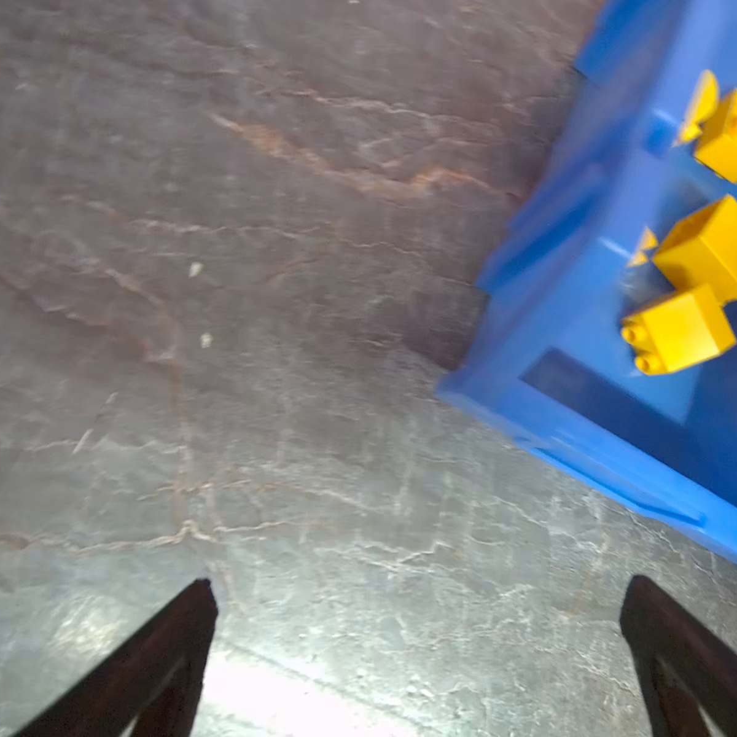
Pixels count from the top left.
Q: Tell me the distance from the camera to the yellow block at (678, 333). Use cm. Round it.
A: 20cm
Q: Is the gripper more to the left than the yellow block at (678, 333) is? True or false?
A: True
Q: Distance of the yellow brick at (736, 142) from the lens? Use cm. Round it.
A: 23cm
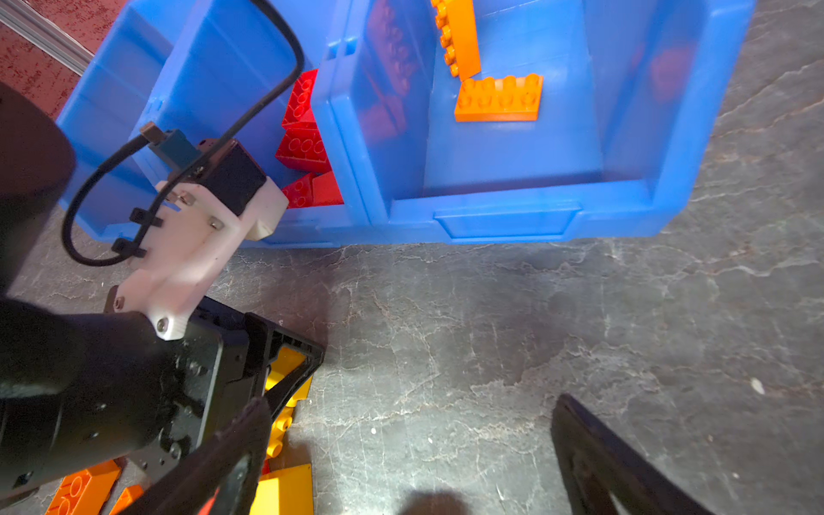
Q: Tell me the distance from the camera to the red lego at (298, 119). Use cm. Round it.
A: 28cm
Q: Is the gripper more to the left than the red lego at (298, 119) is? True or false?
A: False
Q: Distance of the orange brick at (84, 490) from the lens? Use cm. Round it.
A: 23cm
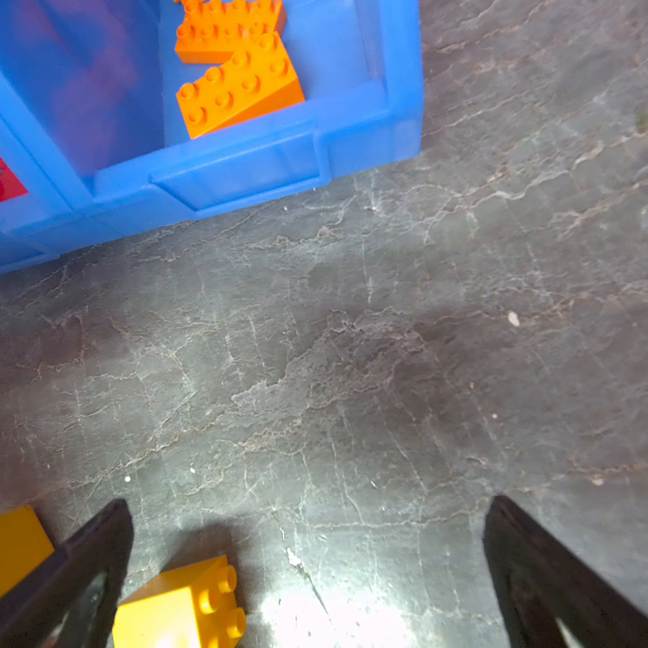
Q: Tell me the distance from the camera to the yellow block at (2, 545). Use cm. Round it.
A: 18cm
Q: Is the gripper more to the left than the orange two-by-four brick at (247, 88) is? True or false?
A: False
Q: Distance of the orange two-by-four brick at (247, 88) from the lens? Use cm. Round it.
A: 19cm
